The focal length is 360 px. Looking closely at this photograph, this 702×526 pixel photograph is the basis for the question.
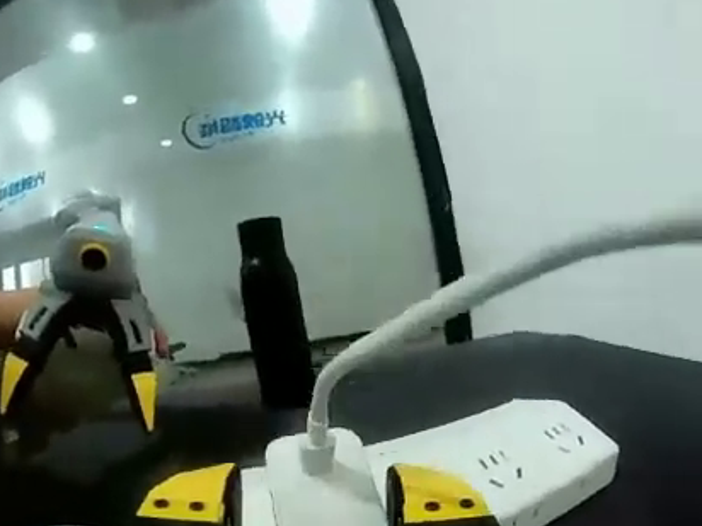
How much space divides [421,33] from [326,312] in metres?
0.70

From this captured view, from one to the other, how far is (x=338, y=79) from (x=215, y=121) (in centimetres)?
31.0

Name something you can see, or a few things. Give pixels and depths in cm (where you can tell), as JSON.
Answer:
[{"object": "black bottle", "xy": [273, 315], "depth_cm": 36.9}, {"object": "white charging cable", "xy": [527, 274]}, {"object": "charger", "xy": [326, 518], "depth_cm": 8.9}]

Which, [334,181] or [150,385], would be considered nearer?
[150,385]

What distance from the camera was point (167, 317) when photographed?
0.72m

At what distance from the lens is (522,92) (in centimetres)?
46.9

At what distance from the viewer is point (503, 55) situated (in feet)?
1.58

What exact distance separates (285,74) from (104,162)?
0.49 meters

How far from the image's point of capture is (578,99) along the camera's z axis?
363 millimetres

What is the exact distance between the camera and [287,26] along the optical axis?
31.10 inches

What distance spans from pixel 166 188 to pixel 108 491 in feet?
2.25

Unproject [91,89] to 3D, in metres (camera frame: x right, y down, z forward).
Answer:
(-0.678, -0.497, 0.697)

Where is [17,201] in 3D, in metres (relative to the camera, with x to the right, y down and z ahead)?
(-0.882, -0.199, 0.643)

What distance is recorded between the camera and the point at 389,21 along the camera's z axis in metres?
0.81

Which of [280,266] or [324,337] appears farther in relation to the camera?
[324,337]

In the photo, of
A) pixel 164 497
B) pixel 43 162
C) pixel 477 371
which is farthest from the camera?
pixel 43 162

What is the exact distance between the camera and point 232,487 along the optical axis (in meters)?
0.08

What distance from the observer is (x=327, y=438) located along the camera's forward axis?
0.11 m
